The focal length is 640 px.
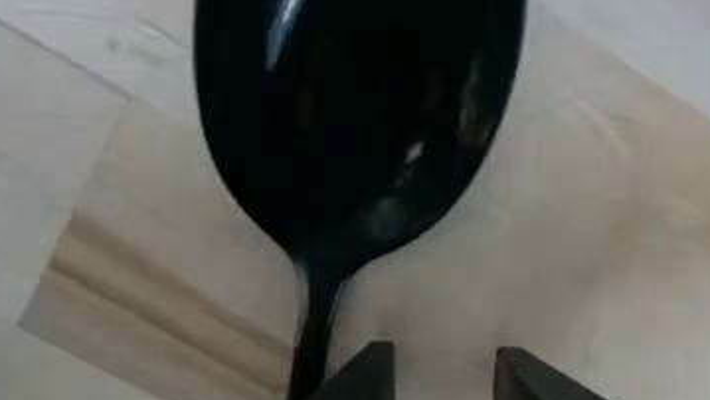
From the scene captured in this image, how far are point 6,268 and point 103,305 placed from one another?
17mm

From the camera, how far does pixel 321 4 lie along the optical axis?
9.3 cm

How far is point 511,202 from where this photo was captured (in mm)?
105

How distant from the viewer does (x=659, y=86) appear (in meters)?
0.102

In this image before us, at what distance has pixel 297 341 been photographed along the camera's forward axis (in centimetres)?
10.8

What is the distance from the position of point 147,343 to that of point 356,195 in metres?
0.045

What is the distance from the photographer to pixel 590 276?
0.106 meters

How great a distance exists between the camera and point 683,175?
0.104m

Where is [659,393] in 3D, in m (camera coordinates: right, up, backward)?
(0.054, -0.034, -0.108)

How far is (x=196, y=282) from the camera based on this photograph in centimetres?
10.7

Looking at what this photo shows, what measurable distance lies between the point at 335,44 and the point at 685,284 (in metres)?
0.070

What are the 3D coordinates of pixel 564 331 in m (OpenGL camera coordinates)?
(0.036, -0.023, -0.107)

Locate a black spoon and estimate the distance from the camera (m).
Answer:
(356, 82), 0.095 m

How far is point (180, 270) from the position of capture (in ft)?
0.351

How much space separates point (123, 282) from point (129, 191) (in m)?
0.015
